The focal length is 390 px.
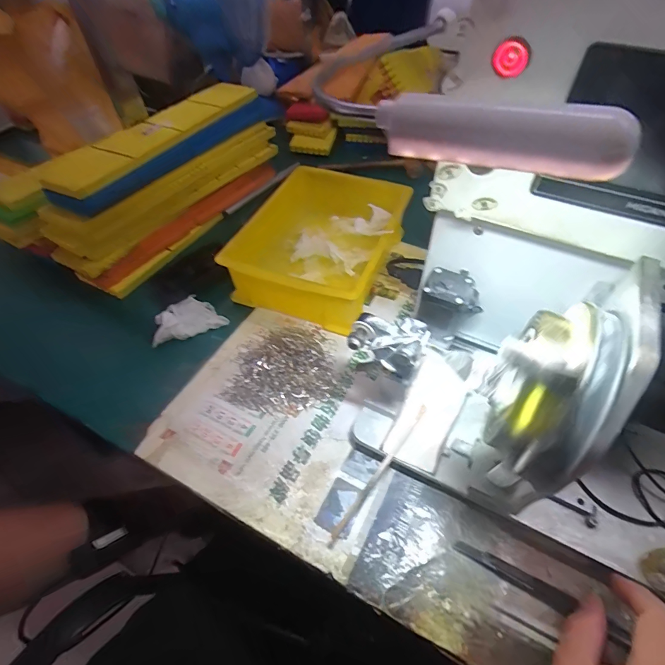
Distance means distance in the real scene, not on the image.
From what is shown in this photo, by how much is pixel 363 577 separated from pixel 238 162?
0.57 meters

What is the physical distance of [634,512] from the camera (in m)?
0.33

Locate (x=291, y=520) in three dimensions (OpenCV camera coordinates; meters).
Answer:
(-0.035, 0.164, 0.344)

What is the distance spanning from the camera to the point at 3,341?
0.62 meters

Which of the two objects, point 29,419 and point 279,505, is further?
point 29,419

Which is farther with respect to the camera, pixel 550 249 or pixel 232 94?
pixel 232 94

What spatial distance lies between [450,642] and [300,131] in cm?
79.7

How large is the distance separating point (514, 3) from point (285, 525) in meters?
0.40

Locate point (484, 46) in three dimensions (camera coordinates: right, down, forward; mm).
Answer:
(90, -169, 233)

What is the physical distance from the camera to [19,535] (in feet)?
1.38

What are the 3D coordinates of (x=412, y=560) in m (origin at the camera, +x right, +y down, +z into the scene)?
(0.066, 0.187, 0.323)

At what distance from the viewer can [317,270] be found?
52.7 centimetres

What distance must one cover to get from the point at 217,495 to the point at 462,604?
0.22 meters

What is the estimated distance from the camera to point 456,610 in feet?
0.99

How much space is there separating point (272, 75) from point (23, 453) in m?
1.20

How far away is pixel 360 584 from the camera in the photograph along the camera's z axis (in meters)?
0.31

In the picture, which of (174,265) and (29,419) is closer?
(174,265)

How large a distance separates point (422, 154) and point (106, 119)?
0.71 meters

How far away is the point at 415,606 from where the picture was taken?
30.3 cm

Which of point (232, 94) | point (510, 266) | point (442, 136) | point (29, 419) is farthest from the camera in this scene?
point (29, 419)

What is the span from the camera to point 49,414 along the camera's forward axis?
3.700 ft

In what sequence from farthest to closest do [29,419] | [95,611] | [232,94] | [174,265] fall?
1. [29,419]
2. [232,94]
3. [174,265]
4. [95,611]

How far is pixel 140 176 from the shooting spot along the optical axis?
478mm
